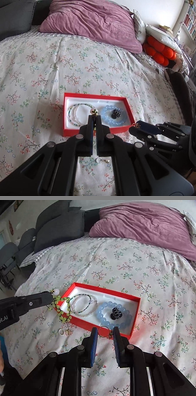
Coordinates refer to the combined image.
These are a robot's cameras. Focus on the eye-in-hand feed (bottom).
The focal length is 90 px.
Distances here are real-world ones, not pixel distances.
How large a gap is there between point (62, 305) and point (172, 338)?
11.35 inches

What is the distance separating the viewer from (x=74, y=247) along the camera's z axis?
0.49 metres

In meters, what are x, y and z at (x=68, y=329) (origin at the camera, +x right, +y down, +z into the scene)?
(-0.079, 0.079, 0.226)

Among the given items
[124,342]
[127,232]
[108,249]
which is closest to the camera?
[124,342]

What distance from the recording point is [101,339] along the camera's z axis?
0.647 ft

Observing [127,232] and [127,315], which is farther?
[127,232]

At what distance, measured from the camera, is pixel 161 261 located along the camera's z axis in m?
0.30

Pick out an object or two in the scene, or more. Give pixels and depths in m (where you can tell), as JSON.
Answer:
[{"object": "purple pillow", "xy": [144, 225]}, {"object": "gold trinket", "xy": [69, 332], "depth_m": 0.220}, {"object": "red jewelry box", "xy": [133, 319], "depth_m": 0.172}, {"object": "pale blue bead bracelet", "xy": [114, 315]}, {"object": "green beaded bracelet", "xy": [62, 308]}, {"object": "thin wire hoop ring", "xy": [104, 332]}]

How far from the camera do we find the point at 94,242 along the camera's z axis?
1.529ft

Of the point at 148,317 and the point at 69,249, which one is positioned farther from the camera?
the point at 69,249

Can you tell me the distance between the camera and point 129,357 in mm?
64

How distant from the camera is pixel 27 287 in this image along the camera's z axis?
16.30 inches

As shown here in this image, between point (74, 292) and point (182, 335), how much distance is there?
0.32 m

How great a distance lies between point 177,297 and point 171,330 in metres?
0.12

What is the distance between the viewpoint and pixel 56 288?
325mm

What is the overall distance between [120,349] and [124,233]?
2.089ft

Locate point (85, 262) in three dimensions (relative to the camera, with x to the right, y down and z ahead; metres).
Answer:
(-0.059, -0.163, 0.400)

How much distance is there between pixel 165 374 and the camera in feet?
0.11
